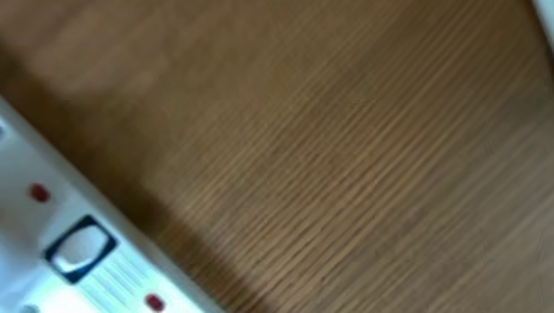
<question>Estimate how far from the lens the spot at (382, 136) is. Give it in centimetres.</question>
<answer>Maybe 21.2 centimetres.</answer>
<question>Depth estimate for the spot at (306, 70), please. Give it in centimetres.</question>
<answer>It's 21.5 centimetres away.</answer>
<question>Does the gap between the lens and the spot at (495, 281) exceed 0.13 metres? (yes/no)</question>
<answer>yes</answer>
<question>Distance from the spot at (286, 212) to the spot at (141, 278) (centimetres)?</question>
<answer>I'd say 5.7 centimetres.</answer>
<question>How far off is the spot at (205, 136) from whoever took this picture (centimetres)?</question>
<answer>It's 21.8 centimetres away.</answer>
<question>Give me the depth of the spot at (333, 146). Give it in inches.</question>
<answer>The depth is 8.4 inches.</answer>
